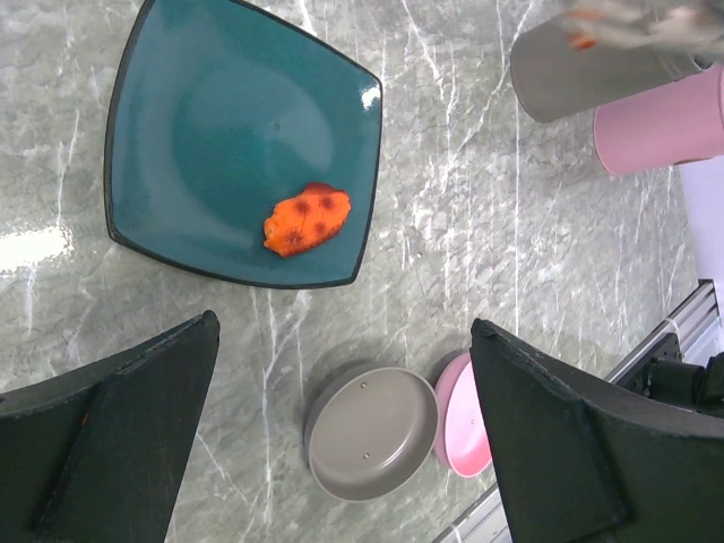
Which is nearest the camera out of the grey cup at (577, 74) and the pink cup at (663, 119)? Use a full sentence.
For the grey cup at (577, 74) versus the pink cup at (663, 119), closer to the camera is the grey cup.
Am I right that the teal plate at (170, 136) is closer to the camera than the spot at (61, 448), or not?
No
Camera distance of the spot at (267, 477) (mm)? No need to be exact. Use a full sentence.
The spot at (267, 477) appears at a camera distance of 320 millimeters.
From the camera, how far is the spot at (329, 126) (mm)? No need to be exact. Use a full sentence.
In camera coordinates, the spot at (329, 126) has a depth of 335 millimeters.
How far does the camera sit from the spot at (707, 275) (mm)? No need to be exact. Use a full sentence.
The camera is separated from the spot at (707, 275) by 783 millimeters.
